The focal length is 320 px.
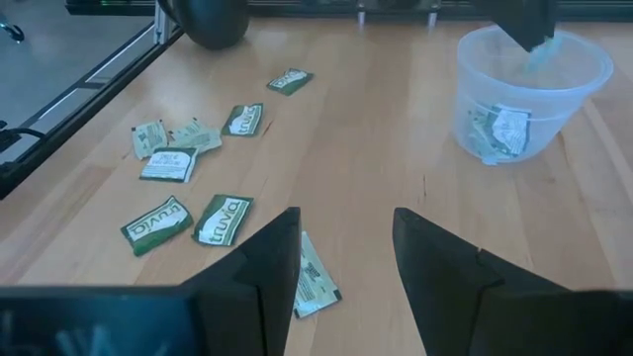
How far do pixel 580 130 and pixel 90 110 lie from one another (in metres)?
0.550

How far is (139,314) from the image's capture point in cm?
3.4

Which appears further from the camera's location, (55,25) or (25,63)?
(55,25)

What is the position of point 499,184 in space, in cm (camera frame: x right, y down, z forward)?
(15.7, 0.6, 27.3)

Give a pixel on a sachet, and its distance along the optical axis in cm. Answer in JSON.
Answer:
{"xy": [316, 279], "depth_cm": 22.9}

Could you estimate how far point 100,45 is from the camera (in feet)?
7.788

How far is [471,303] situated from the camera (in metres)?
0.064

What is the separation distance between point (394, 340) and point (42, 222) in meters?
0.314

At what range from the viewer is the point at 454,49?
0.431m

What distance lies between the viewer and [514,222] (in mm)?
247

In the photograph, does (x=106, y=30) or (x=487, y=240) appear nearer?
(x=487, y=240)

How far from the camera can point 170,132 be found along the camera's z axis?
359mm

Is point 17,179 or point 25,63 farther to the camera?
point 25,63

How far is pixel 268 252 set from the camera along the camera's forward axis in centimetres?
7.4

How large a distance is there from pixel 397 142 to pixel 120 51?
8.437 ft

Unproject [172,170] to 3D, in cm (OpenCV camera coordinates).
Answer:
(-13.9, -0.7, 31.3)

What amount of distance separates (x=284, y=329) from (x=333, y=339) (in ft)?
0.432

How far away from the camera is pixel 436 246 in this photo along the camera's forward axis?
78mm
